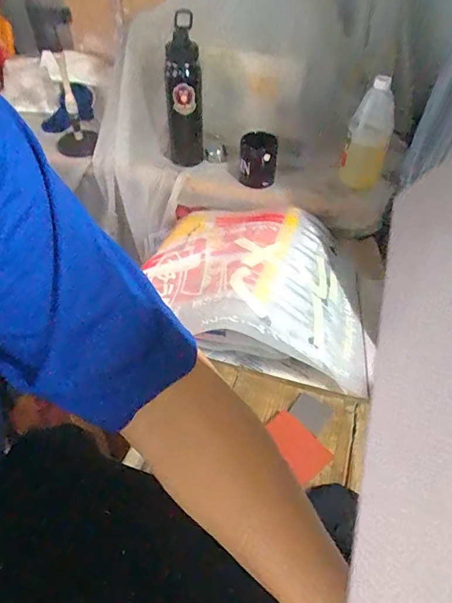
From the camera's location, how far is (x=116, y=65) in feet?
3.557

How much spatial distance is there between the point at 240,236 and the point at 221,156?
32.6cm

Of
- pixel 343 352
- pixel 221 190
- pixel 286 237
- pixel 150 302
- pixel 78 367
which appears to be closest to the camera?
pixel 78 367

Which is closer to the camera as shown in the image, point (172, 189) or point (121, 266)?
point (121, 266)

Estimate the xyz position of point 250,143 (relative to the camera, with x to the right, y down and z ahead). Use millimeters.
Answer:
(57, -369, 1042)

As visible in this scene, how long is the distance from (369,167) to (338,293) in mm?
333

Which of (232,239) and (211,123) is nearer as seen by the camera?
(232,239)

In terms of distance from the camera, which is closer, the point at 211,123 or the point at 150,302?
the point at 150,302

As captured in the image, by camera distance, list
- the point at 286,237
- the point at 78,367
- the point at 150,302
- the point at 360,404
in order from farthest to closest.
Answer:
the point at 286,237 > the point at 360,404 > the point at 150,302 > the point at 78,367

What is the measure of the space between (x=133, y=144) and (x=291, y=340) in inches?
26.28

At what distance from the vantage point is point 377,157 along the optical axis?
0.989 meters

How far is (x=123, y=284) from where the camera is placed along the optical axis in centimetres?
28.9

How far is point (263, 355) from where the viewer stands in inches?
31.42

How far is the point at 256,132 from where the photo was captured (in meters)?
1.043

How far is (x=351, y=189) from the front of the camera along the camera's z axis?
1.112m

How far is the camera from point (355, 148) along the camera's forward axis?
101.8 centimetres

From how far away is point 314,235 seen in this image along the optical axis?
98.1 cm

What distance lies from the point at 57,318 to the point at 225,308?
463 millimetres

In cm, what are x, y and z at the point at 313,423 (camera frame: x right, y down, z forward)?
(12.6, 17.5, 64.1)

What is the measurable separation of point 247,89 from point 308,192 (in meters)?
0.283

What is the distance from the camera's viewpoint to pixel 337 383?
2.484ft

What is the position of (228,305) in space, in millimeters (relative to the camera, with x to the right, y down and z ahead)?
(3, 7, 723)
